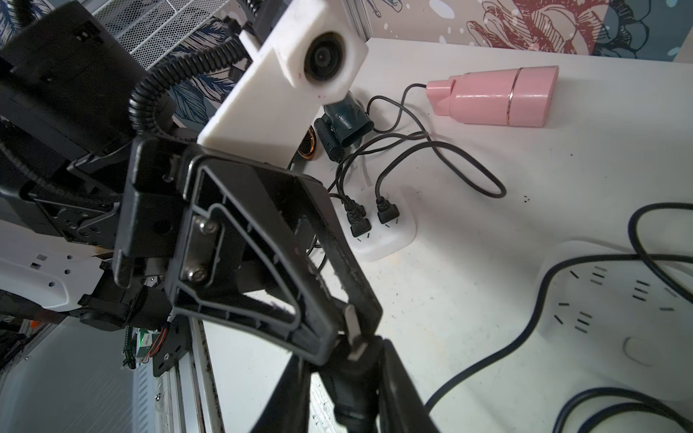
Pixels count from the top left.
Q: From the viewpoint of someone facing the lens, which side is the black plug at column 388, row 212 on when compared to the white power strip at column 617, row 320, right or left?
A: right
Q: If the frame stays fixed, which way must the picture move to put the white power strip in the centre, right or left?
A: left
Q: If you had to nudge the black plug out of the gripper's reach, which direction, right or left, in the camera frame would you nudge it?
A: right
Q: Pulled directly away from the camera, would the black plug lead the way ahead of the white power strip?
A: yes
Q: Suppose someone insists the black plug is not closer to the camera than the white power strip. Are they right or wrong?
A: right
